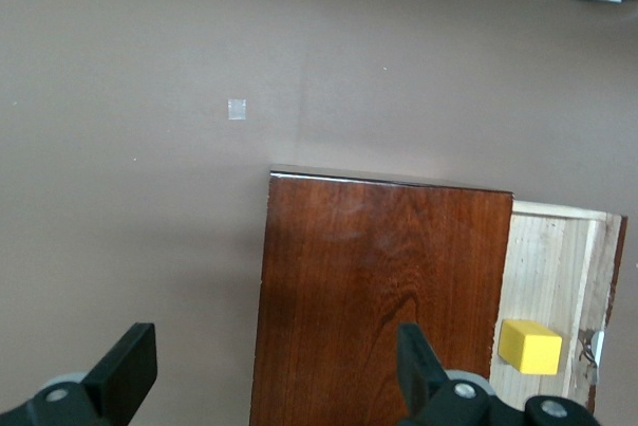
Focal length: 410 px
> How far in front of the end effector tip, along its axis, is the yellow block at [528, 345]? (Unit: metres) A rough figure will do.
0.31 m along the approach axis.
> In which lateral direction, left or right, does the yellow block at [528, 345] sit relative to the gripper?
Hmm, right.
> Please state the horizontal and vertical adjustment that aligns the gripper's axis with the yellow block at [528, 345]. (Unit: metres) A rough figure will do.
Shift 0.28 m right and 0.16 m down.
